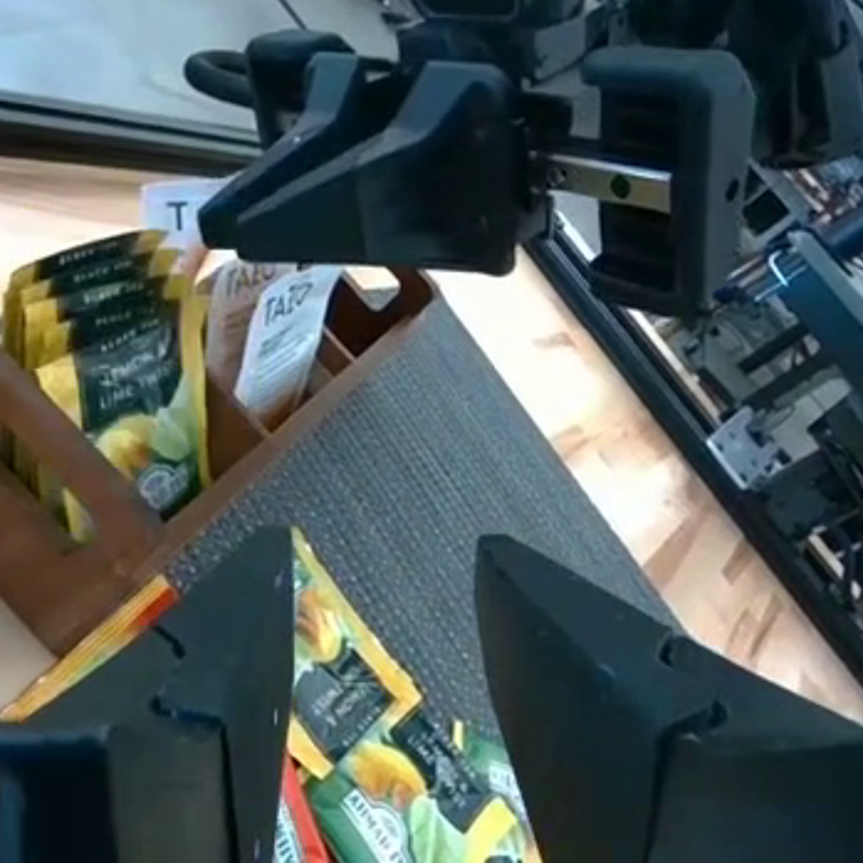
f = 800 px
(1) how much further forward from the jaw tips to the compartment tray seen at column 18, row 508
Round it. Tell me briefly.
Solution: Around 0.10 m to go.
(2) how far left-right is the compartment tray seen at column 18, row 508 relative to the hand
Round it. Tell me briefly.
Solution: It's 0.09 m to the left.
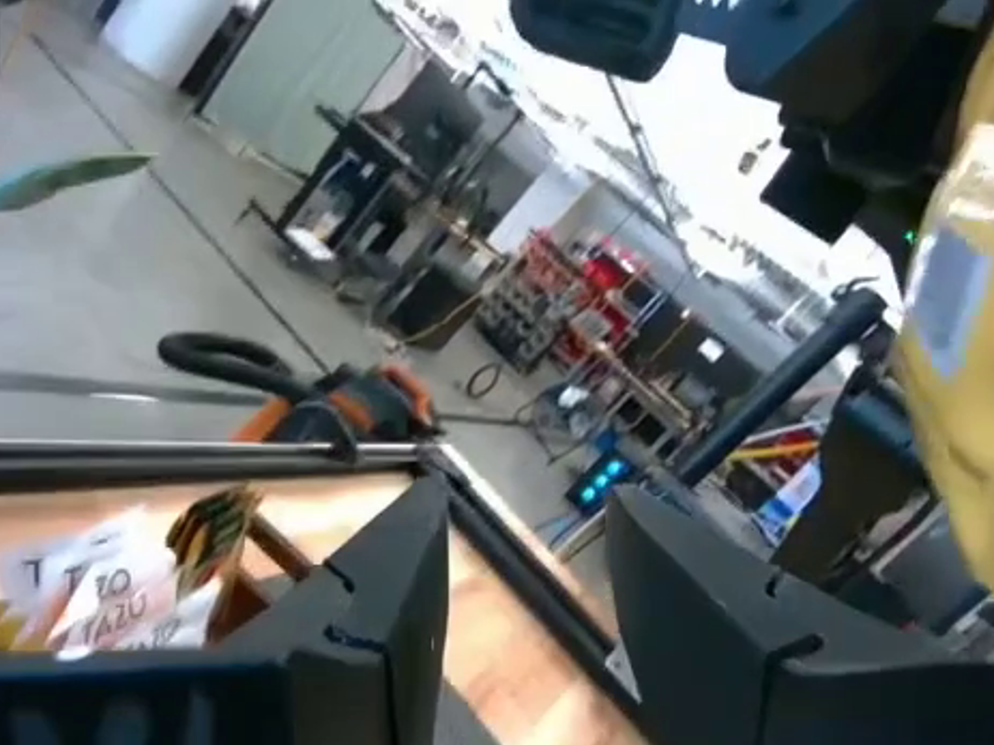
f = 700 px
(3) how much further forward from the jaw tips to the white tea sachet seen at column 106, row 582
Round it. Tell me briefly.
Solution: Around 0.13 m to go.
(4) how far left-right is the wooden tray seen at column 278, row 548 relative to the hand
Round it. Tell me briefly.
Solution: It's 0.12 m to the left.
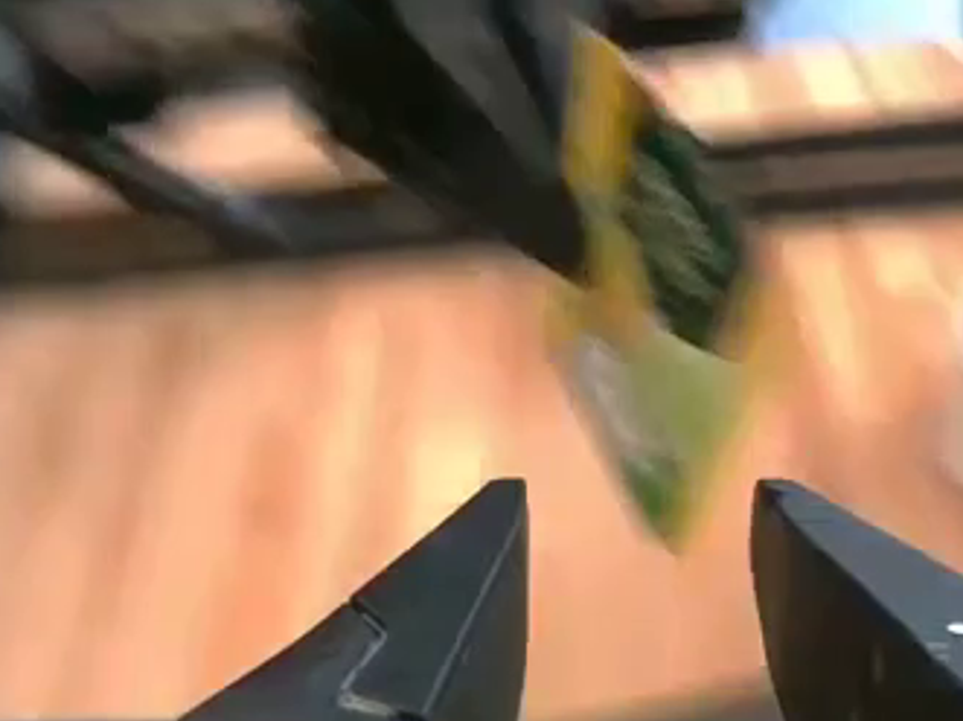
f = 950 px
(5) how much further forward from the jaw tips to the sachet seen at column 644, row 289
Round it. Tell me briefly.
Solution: Around 0.06 m to go.
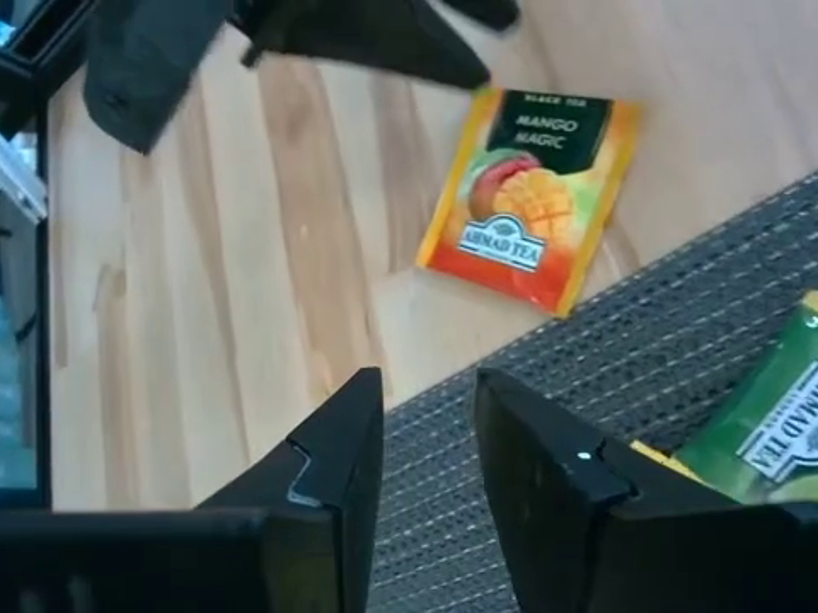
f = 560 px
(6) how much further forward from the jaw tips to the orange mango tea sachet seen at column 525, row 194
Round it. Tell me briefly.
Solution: Around 0.11 m to go.
